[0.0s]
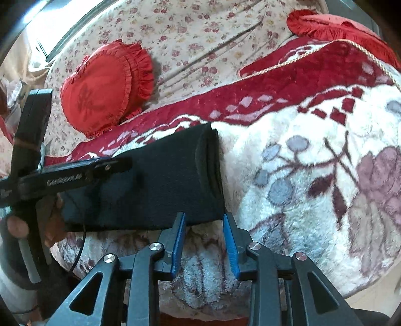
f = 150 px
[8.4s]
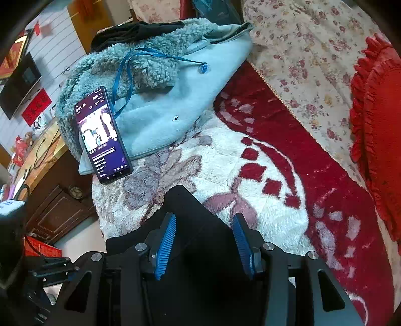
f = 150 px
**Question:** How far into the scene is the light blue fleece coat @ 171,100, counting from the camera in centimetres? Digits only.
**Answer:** 24.2

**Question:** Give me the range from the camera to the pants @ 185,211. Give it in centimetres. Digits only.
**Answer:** 13.6

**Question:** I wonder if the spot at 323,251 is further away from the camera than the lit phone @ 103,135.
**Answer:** nope

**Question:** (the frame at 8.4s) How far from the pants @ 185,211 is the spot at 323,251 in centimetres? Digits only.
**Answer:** 14.2

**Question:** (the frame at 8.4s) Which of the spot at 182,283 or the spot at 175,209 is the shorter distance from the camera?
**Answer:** spot at 182,283

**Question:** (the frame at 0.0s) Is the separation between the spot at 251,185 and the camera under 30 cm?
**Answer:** yep

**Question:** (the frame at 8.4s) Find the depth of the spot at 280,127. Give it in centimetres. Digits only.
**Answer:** 22.7

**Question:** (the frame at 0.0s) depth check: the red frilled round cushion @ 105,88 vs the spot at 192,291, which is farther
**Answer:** red frilled round cushion @ 105,88

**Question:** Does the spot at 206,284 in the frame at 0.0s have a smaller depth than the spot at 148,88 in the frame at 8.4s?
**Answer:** yep

